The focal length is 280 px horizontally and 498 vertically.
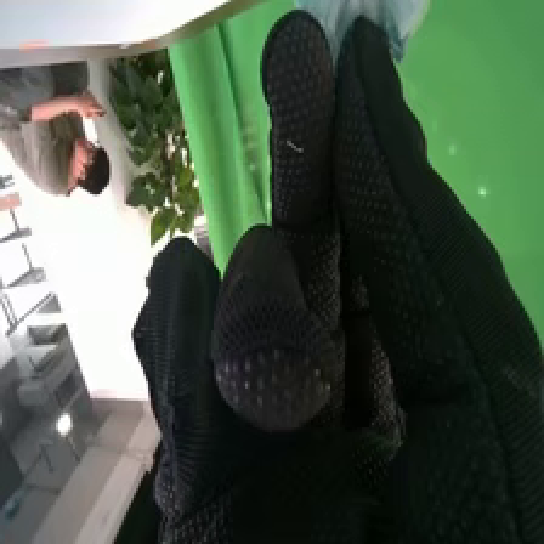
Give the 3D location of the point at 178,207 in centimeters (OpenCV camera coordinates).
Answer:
(-99.6, -36.4, 283.8)

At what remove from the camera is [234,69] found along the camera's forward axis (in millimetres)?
1156

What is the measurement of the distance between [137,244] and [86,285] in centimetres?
60.0

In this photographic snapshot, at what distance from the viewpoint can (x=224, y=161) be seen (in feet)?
4.091

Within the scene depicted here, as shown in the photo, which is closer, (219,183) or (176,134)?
(219,183)

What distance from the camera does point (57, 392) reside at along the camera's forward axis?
3229 millimetres

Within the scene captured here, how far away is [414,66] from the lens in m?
0.858

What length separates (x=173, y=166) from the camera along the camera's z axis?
9.050 feet

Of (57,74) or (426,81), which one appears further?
(57,74)

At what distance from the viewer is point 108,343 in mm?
2929

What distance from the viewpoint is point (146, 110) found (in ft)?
8.304

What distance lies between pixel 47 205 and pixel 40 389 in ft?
4.422

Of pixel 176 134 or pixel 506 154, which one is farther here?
pixel 176 134

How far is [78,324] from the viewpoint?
291.9cm

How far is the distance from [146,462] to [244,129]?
2416mm

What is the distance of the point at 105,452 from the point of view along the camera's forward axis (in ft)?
9.497

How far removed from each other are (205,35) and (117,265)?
6.847 feet

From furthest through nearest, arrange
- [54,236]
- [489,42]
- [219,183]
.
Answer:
[54,236]
[219,183]
[489,42]

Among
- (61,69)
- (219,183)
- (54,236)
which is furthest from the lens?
(54,236)

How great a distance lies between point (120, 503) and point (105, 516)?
0.422 feet

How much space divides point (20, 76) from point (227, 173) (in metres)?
1.363

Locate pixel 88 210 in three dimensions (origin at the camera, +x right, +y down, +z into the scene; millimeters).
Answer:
(-1759, -320, 2573)

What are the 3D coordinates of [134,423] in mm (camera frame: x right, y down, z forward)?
(-1556, 962, 3033)
